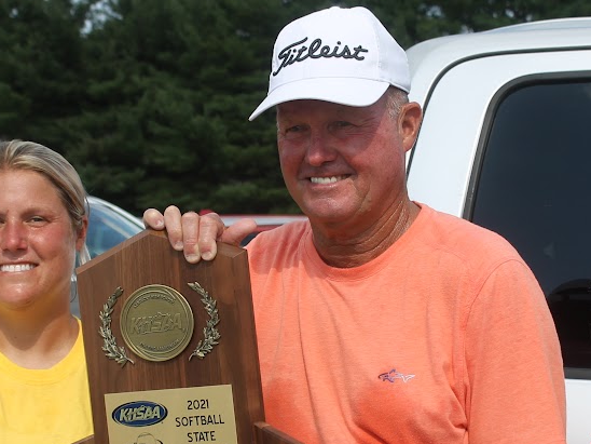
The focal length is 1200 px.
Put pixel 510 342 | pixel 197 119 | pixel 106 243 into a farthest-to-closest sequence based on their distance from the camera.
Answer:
pixel 197 119
pixel 106 243
pixel 510 342

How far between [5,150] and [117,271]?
39cm

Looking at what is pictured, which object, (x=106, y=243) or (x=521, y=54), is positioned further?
(x=106, y=243)

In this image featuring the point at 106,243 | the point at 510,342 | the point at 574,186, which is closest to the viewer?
the point at 510,342

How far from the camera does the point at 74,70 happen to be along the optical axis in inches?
1082

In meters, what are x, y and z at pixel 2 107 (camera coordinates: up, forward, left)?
(2.51, 26.35, 6.43)

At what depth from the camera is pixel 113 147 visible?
26.2 metres

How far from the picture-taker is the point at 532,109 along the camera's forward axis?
98.4 inches

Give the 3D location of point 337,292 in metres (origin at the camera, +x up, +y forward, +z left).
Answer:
(-0.12, 2.08, -0.07)

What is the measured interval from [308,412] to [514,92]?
0.88 meters

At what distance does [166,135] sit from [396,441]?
2442 cm

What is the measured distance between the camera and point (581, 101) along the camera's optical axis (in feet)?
8.12

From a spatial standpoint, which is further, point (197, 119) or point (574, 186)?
point (197, 119)

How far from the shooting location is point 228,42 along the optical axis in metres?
27.2

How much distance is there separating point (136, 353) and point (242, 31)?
27.0m

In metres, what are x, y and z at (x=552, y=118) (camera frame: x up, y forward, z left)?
(0.21, 2.48, -0.52)

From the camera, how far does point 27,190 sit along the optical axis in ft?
7.30

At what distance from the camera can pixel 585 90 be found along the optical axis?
2.48 metres

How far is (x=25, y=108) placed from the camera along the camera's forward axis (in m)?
26.5

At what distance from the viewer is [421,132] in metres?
2.54

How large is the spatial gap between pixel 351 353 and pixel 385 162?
335mm

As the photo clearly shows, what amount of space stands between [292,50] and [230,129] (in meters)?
23.9

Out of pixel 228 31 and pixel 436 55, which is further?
pixel 228 31
